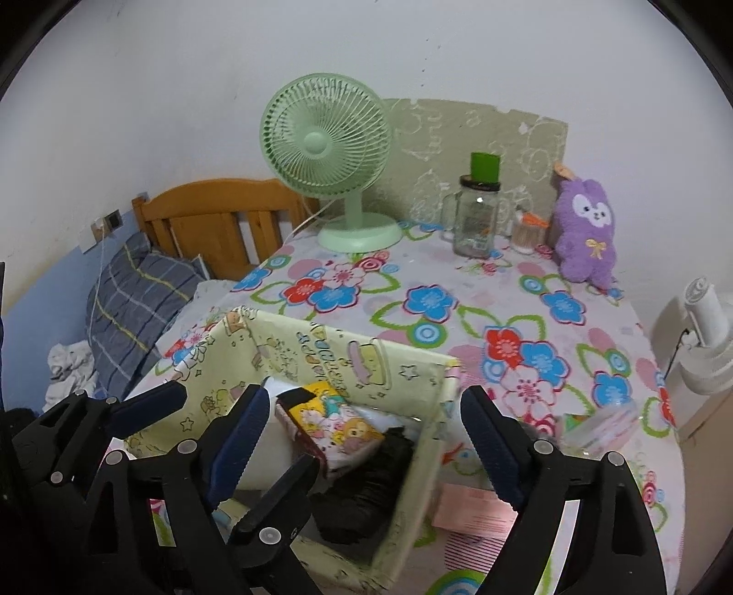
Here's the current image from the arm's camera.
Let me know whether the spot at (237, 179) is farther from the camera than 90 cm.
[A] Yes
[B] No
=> B
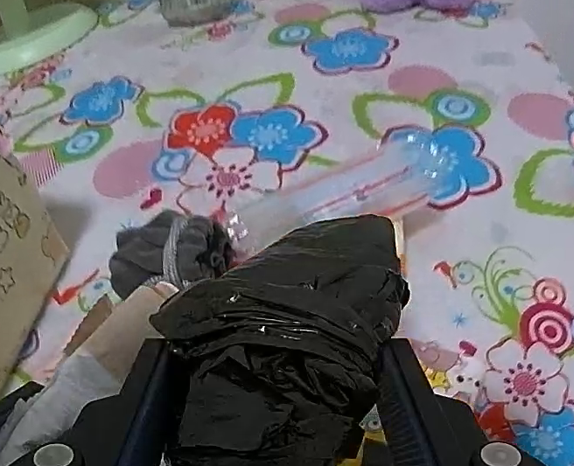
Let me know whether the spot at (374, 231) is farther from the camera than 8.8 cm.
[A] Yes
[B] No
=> A
